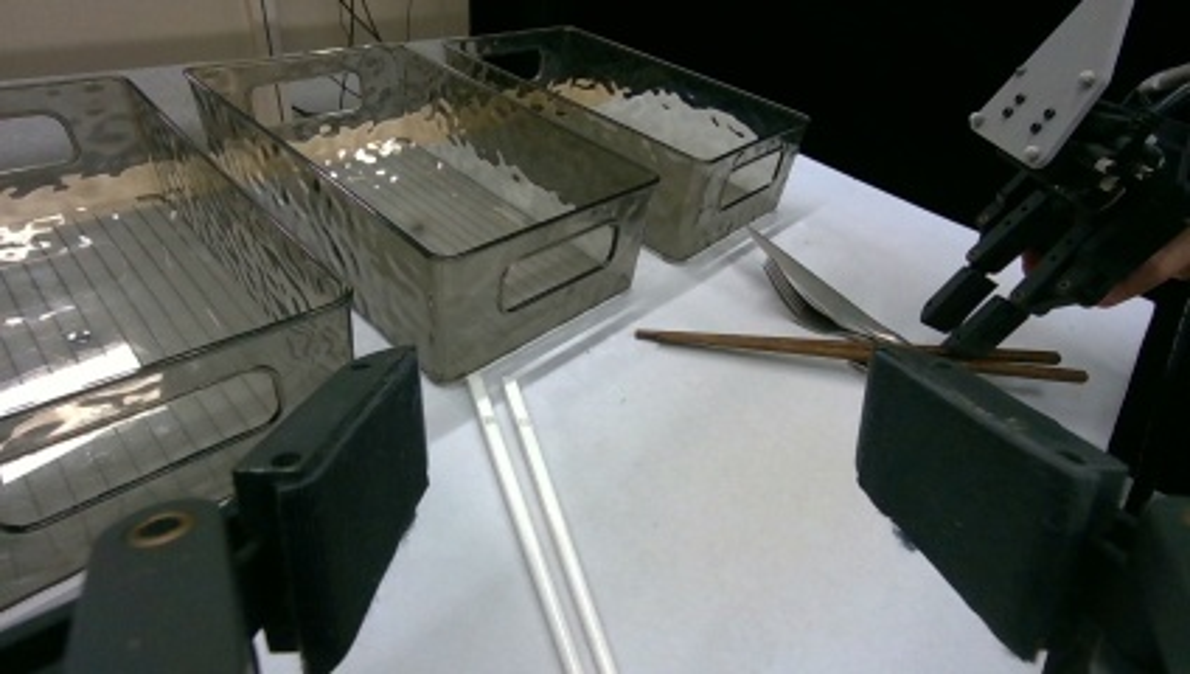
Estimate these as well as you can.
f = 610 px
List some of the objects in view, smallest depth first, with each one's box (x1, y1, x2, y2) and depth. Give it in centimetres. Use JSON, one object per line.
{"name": "clear gray plastic bin", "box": [0, 79, 351, 607], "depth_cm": 30.0}
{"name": "brown wooden chopstick", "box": [637, 329, 1089, 382], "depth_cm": 35.3}
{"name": "clear gray plastic bin", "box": [185, 45, 657, 382], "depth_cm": 41.3}
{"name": "clear gray plastic bin", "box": [441, 25, 808, 261], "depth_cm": 53.9}

